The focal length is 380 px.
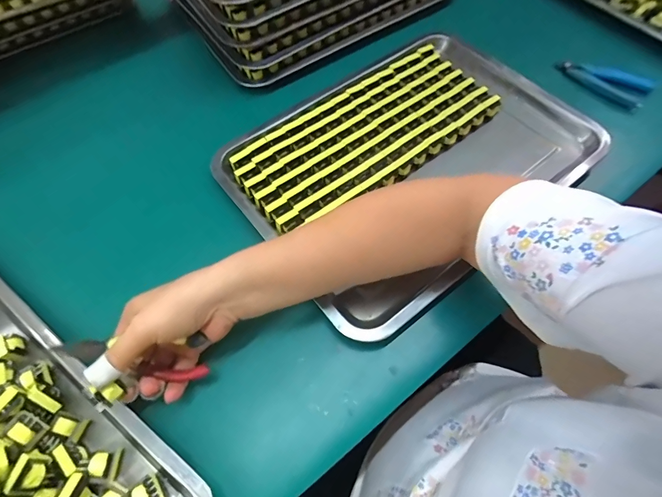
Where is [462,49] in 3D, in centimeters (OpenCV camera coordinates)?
(18.3, -27.7, 52.3)

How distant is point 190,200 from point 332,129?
28.8 cm

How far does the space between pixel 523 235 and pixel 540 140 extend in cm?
27.9

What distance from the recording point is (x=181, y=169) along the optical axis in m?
0.611

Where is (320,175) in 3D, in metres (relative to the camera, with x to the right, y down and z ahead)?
(-0.012, -0.082, 0.424)

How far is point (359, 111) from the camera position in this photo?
471 millimetres

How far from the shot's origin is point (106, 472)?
29.5cm

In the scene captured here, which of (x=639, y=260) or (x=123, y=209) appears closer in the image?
(x=639, y=260)

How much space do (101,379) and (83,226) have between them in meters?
0.380

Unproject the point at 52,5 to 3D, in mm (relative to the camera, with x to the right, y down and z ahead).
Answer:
(-389, -339, 525)

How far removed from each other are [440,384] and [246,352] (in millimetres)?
245

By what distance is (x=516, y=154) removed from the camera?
0.473 metres

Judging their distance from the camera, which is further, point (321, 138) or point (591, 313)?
point (321, 138)

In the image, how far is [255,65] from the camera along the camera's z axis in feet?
1.633

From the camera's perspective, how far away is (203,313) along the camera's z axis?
11.32 inches

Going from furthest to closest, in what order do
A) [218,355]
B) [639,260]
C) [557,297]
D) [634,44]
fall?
[634,44] > [218,355] > [557,297] > [639,260]

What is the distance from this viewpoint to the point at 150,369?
318mm

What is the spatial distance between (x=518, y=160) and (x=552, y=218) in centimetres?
27.1

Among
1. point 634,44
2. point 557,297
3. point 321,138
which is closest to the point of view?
point 557,297

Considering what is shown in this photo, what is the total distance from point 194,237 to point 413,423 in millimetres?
433

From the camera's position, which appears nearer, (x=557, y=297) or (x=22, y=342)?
(x=557, y=297)

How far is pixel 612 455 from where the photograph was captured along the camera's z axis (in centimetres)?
19.8

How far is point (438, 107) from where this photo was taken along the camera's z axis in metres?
0.465
